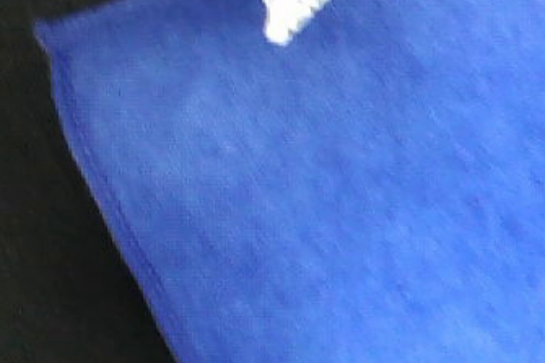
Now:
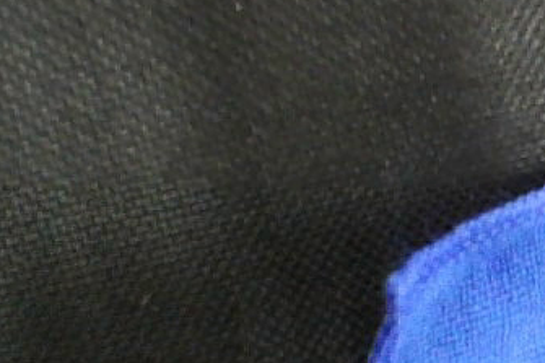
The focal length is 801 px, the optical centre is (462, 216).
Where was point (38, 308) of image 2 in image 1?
out of view
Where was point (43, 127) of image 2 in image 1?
out of view
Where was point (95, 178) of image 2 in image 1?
out of view
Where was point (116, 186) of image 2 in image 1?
out of view
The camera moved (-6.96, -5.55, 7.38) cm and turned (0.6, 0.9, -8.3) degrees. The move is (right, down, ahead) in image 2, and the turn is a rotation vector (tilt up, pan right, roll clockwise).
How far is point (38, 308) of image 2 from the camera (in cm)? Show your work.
Match in image 1: out of view, so can't triangulate
Depth by eye ~ 11.4 cm
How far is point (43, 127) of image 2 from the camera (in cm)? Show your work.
Match in image 1: out of view, so can't triangulate
Depth by eye ~ 11.2 cm
